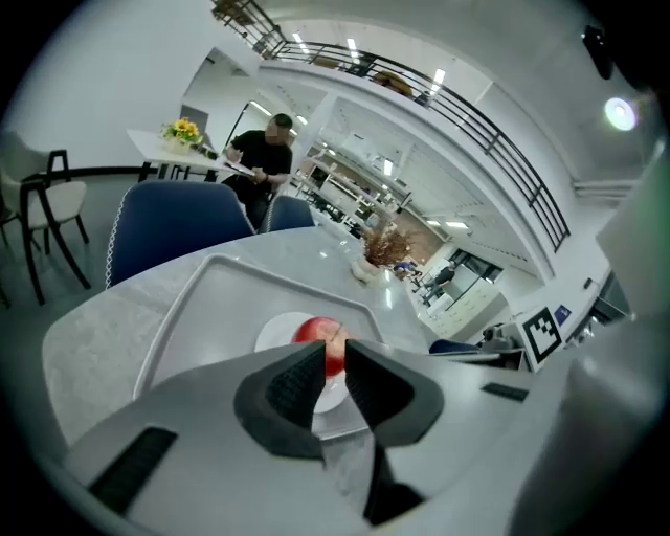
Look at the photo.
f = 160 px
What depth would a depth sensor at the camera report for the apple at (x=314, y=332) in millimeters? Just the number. 177
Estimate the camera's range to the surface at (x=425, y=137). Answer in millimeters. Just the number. 1761
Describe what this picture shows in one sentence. A fisheye view from a gripper shows its dark jaws in front of a red fruit on a small plate, with a table, chairs and a person in a bright indoor space behind.
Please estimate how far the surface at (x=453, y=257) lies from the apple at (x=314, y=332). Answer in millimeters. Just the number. 6475
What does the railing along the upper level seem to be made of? Dark-painted metal
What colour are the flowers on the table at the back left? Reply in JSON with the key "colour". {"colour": "yellow"}
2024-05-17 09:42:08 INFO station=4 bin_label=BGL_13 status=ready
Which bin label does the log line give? The bin label in the log line is BGL_13.
